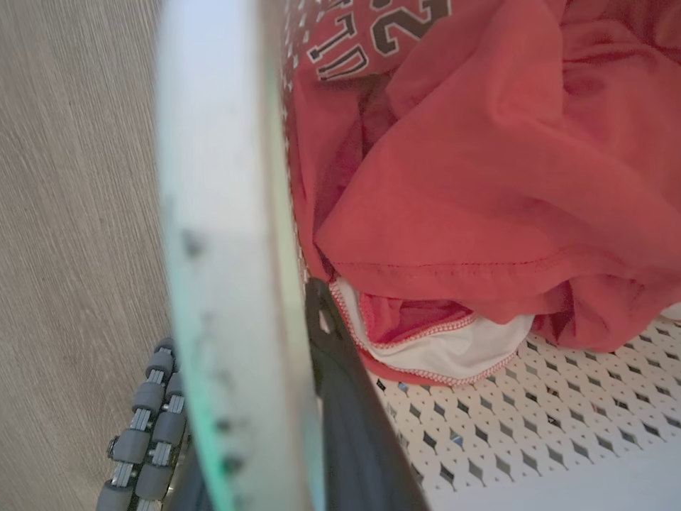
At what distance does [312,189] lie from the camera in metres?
0.147

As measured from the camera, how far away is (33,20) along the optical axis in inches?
10.37

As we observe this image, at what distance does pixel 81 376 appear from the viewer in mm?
361

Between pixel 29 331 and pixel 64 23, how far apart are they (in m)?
0.308

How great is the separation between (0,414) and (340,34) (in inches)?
20.46

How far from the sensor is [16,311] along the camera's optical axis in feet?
1.071

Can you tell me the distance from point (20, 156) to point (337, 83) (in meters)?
0.333

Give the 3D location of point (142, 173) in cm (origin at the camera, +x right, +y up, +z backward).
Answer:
(-19.4, 8.1, -32.1)

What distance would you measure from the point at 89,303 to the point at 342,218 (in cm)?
34.1

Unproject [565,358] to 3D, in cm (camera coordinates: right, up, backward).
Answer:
(12.2, -5.6, -20.1)

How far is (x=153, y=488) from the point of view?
21.5 cm

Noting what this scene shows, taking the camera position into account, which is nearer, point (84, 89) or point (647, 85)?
point (647, 85)

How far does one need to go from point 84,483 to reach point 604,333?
55.3 cm

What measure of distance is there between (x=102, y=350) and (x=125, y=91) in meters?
0.272

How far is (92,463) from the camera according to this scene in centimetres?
39.2

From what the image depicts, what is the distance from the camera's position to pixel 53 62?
0.906 ft

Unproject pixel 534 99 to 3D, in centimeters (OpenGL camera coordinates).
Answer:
(6.0, 4.8, -11.0)

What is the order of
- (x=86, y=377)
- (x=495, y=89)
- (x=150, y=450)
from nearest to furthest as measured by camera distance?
(x=495, y=89)
(x=150, y=450)
(x=86, y=377)

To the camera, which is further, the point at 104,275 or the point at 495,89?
the point at 104,275

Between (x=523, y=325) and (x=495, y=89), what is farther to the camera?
(x=523, y=325)

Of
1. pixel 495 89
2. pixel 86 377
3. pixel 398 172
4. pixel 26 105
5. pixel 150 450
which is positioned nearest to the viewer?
pixel 495 89

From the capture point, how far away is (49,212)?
30.9cm

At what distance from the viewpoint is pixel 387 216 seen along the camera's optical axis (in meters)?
0.139
